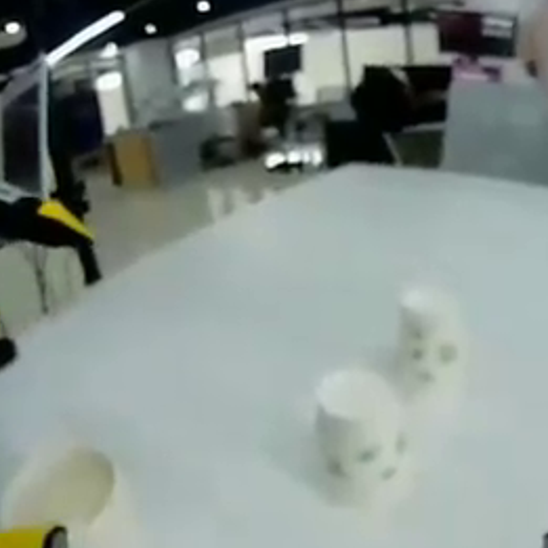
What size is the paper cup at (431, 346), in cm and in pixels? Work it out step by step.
True size ≈ 8.8 cm
Endpoints: (431, 288), (431, 391)
Size in the image = 391 - 288 = 103 px
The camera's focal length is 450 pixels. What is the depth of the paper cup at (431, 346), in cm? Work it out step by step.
Distance from the camera = focal length × true size / size in the image = 450 × 8.8 / 103 = 38.4 cm
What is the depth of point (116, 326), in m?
0.561
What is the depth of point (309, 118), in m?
4.679
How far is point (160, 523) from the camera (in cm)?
29.6
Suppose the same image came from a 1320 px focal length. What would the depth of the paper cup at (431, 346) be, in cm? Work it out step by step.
Distance from the camera = focal length × true size / size in the image = 1320 × 8.8 / 103 = 112.8 cm
